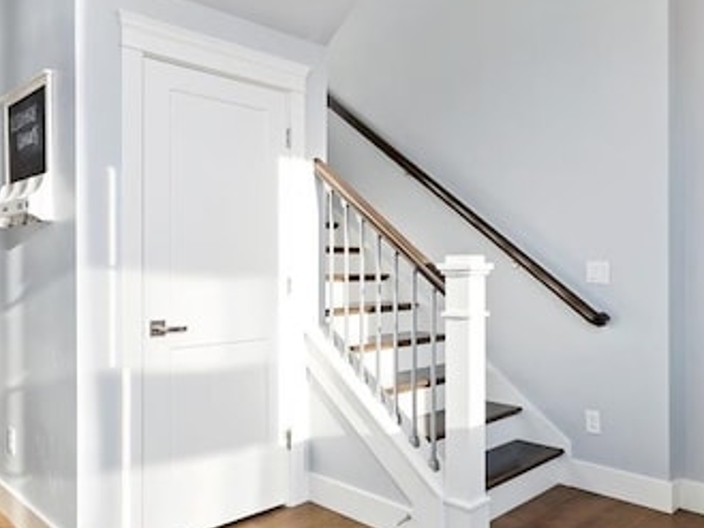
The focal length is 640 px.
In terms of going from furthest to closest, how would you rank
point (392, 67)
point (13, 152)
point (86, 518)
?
1. point (392, 67)
2. point (13, 152)
3. point (86, 518)

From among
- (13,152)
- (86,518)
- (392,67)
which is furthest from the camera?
(392,67)

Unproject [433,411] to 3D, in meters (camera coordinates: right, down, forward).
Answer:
(0.32, 0.59, 2.58)

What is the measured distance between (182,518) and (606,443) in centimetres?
209

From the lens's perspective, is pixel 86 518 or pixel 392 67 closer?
pixel 86 518

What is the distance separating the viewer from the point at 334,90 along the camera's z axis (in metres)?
4.81

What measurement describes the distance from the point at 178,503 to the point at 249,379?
1.98ft

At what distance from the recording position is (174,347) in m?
2.68

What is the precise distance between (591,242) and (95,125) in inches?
95.8

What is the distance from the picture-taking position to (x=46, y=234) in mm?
2625

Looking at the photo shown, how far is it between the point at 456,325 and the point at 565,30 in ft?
6.19

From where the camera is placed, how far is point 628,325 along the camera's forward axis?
3.19 meters

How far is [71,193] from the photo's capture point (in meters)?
2.42

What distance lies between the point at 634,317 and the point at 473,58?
1776mm

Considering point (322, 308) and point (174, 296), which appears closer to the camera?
point (174, 296)

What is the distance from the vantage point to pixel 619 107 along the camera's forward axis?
3220 mm

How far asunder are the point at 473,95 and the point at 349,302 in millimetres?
1470

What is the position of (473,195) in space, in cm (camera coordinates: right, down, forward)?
(73, -41, 386)

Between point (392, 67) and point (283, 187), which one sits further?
point (392, 67)

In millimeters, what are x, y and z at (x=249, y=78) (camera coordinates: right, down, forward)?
(-472, -850, 2905)

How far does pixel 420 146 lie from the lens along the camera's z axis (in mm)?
4160

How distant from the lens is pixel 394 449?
8.97 feet

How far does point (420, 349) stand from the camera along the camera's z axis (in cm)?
371
